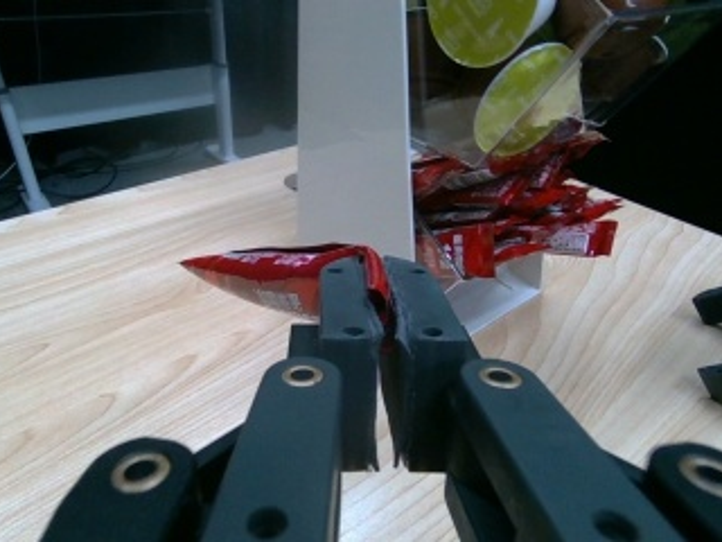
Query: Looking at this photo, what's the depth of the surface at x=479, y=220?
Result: The range from the camera to the surface at x=479, y=220 is 10.4 inches.
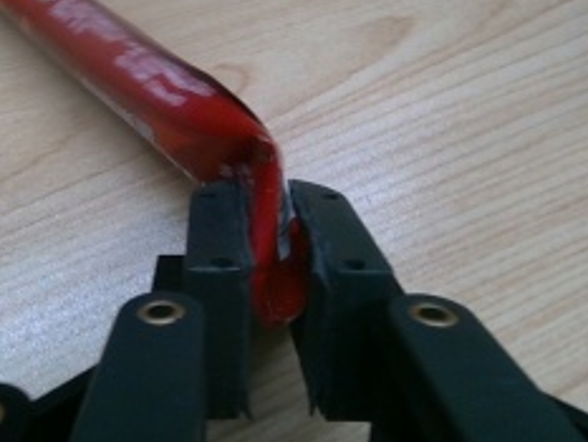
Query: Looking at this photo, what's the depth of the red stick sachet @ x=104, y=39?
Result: The range from the camera to the red stick sachet @ x=104, y=39 is 3.9 inches.
